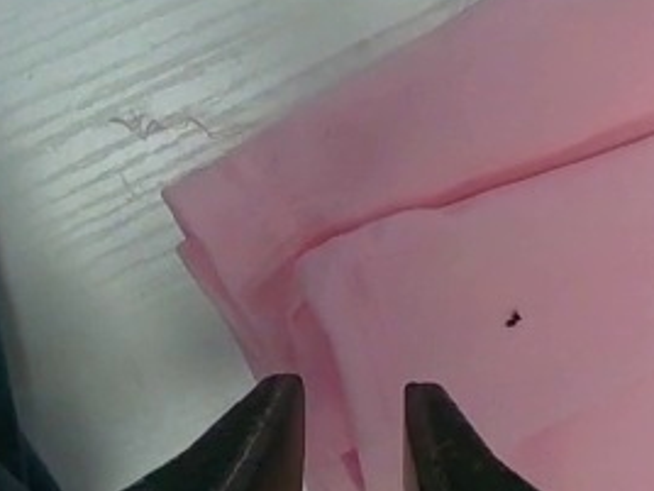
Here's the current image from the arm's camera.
Prompt: Tell me the distance between the camera and the surface at (394, 475). [cm]
Response: 22.0 centimeters

Prompt: distance between the surface at (20, 145) and the surface at (394, 475)? [cm]
Response: 11.1 centimeters

Prompt: How far is it from the surface at (169, 252) over to the surface at (276, 328)? [cm]
Response: 2.9 centimeters

Prompt: what's the real distance the surface at (189, 213) to the surface at (1, 162)
[cm]
Response: 4.1 centimeters

Prompt: From the camera, how far is the surface at (20, 145)? [cm]
Response: 20.9 centimeters

